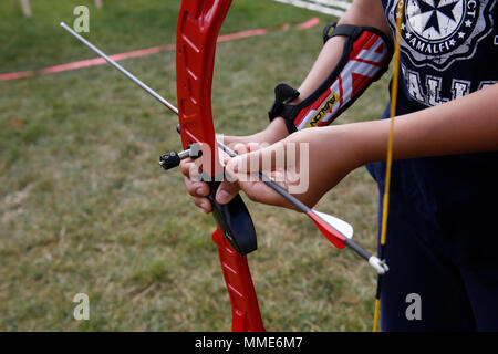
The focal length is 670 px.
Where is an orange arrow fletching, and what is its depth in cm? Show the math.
Location: (328, 230)
Edges: (308, 211), (344, 247)
Apparent span = √((344 - 308)² + (247 - 211)²) = 51 px
Actual span ≈ 5.0 cm
Depth = focal length × actual span / apparent span = 670 × 5.0 / 51 = 65.7 cm
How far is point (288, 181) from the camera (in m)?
0.752
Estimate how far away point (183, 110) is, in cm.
86.2
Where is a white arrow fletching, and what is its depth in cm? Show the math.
Location: (336, 224)
Edges: (313, 210), (352, 233)
Apparent span = √((352 - 313)² + (233 - 210)²) = 45 px
Actual span ≈ 4.6 cm
Depth = focal length × actual span / apparent span = 670 × 4.6 / 45 = 68.5 cm
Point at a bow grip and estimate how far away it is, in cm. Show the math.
Location: (234, 221)
Edges: (210, 181), (251, 251)
Apparent span = √((251 - 210)² + (251 - 181)²) = 81 px
Actual span ≈ 10.2 cm
Depth = focal length × actual span / apparent span = 670 × 10.2 / 81 = 84.4 cm
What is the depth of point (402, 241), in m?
0.942
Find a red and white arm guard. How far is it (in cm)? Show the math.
Location: (341, 80)
Edges: (287, 125), (386, 35)
Apparent span = √((386 - 287)² + (125 - 35)²) = 134 px
Actual span ≈ 18.2 cm
Depth = focal length × actual span / apparent span = 670 × 18.2 / 134 = 91.0 cm
